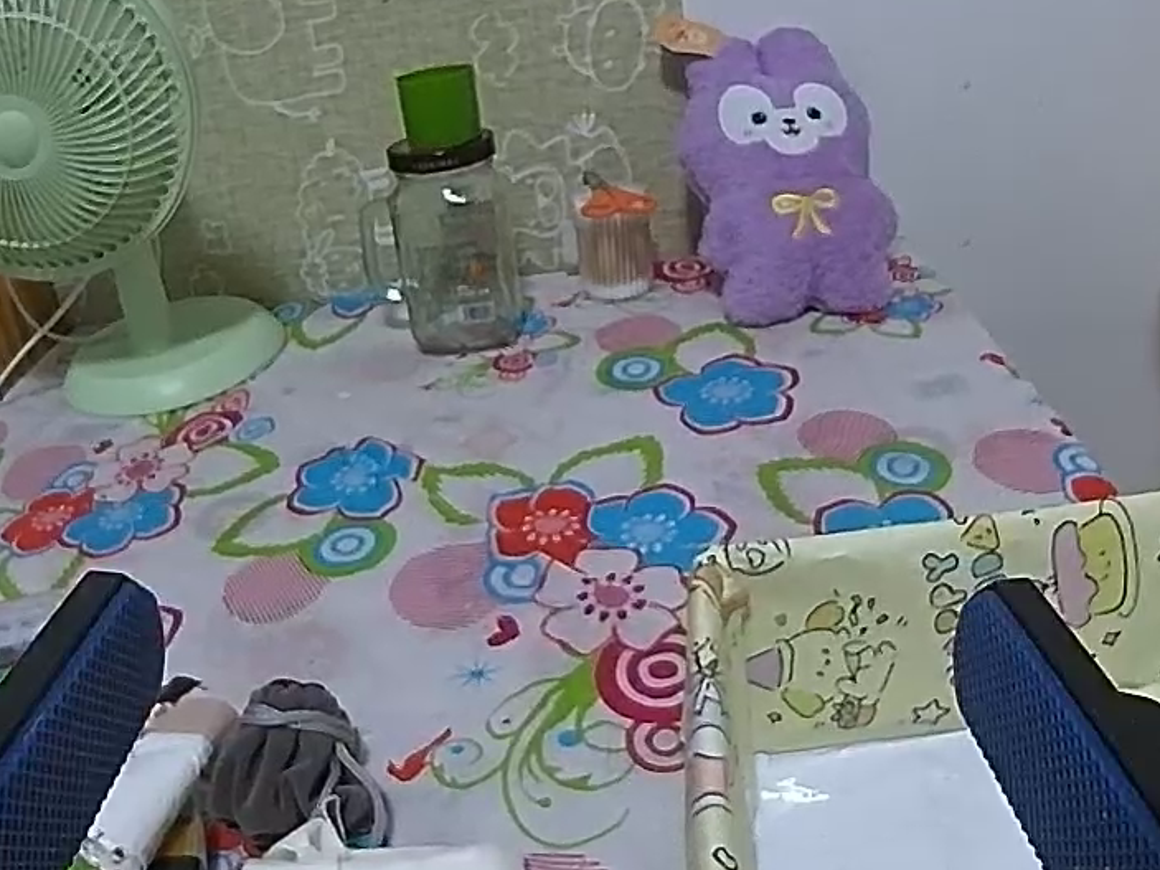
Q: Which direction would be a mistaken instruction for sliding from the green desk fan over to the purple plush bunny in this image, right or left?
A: left
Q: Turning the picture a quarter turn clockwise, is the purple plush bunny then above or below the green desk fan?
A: below
